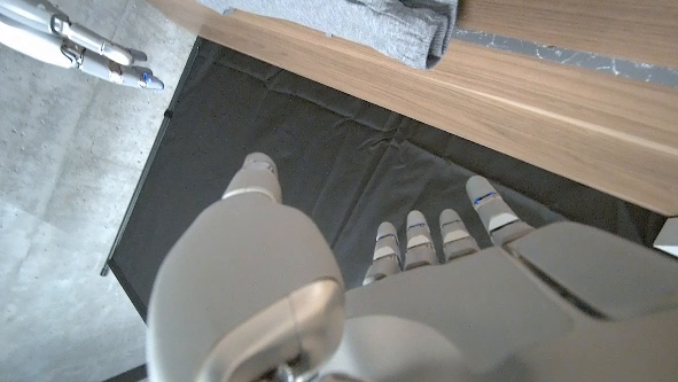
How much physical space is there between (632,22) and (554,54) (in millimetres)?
54

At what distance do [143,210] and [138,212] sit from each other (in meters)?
0.033

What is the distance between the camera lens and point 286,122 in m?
0.679

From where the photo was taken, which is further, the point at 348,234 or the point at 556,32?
the point at 348,234

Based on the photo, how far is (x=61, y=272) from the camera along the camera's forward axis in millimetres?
915

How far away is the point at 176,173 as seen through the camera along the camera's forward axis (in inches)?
33.03

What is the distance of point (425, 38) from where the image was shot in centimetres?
22.1

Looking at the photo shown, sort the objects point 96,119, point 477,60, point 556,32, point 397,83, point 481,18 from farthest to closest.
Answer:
point 96,119 → point 397,83 → point 477,60 → point 481,18 → point 556,32

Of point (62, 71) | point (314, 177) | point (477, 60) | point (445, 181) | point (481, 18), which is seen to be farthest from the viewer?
point (62, 71)

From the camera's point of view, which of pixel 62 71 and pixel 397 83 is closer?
pixel 397 83

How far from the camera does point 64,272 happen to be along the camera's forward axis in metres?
0.923

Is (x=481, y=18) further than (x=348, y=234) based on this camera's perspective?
No

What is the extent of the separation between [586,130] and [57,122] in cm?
122.5

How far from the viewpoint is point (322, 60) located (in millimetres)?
525

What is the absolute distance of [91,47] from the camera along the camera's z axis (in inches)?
13.00

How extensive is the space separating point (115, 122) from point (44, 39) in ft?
2.339

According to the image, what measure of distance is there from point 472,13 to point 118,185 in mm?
1188

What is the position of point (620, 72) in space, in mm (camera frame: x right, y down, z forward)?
(236, -91, 219)

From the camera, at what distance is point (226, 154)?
0.751 meters

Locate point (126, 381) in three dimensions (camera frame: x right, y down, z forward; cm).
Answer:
(-111.2, 91.9, 128.3)

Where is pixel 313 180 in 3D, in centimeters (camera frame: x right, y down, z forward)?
(-6.1, -2.2, 61.5)

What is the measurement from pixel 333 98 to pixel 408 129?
7.99 inches

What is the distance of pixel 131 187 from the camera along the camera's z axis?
3.242 ft
